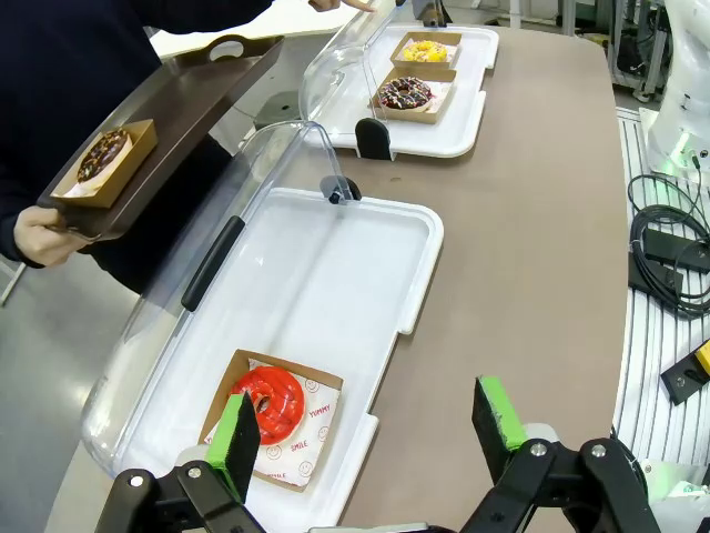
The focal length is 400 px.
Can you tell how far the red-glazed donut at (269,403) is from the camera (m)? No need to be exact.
0.41
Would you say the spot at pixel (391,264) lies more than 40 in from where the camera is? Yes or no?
No.
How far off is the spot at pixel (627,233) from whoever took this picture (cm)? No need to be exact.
47
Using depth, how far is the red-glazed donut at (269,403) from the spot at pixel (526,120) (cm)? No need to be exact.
60
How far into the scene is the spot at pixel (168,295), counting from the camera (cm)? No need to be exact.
35
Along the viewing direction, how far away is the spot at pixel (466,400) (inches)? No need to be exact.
16
